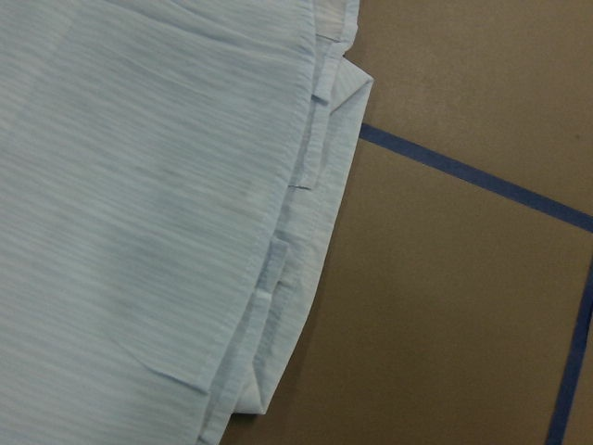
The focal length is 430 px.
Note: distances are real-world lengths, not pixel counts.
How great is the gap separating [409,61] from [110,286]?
0.216 m

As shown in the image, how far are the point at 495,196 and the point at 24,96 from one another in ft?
0.901

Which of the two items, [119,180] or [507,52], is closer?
[119,180]

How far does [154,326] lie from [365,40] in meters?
0.206

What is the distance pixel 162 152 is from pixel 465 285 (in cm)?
18.6

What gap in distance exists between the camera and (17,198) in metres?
0.223

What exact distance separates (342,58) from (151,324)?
0.184m

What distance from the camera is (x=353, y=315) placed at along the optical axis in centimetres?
23.8

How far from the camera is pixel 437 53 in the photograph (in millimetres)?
269

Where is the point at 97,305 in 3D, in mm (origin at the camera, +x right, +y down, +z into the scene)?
(-101, 43, 217)

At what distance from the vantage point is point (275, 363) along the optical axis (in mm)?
227

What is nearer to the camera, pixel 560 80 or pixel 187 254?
pixel 187 254

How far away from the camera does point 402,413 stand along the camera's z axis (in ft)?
0.762

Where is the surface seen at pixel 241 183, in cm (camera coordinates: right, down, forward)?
(-3.1, -2.1, 23.6)

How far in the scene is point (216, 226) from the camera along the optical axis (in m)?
0.230

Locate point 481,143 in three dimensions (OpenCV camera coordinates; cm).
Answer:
(11.3, -4.8, 26.3)

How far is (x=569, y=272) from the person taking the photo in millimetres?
255

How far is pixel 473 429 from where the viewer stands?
235 millimetres

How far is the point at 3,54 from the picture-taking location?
0.236m

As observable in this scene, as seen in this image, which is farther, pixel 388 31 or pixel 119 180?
pixel 388 31

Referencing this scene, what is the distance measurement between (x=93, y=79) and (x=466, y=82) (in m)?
0.221

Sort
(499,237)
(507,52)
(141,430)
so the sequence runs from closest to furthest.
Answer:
1. (141,430)
2. (499,237)
3. (507,52)

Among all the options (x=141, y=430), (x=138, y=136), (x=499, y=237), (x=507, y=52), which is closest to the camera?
(x=141, y=430)
